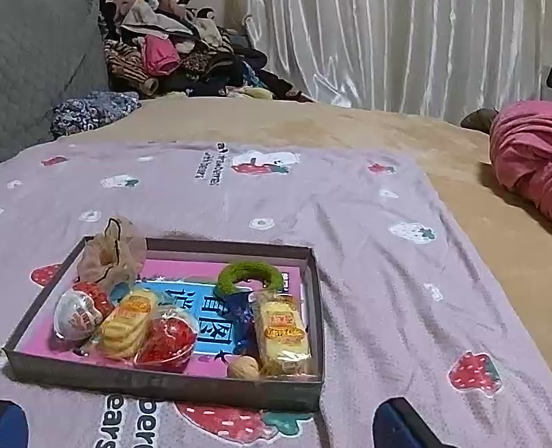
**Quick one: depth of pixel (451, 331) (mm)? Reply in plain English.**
From the lens, pixel (451, 331) is about 430 millimeters away.

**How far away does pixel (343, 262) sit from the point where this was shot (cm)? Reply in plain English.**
Pixel (343, 262) is at a depth of 54.3 centimeters.

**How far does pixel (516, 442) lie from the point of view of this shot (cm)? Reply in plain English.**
Pixel (516, 442) is at a depth of 29.2 centimeters.

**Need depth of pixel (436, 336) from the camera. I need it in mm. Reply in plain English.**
In this image, the depth of pixel (436, 336) is roughly 424 millimeters.

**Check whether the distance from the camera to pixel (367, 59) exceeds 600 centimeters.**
No.

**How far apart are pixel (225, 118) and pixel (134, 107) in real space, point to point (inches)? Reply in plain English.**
The distance separating pixel (225, 118) and pixel (134, 107) is roughly 16.2 inches.

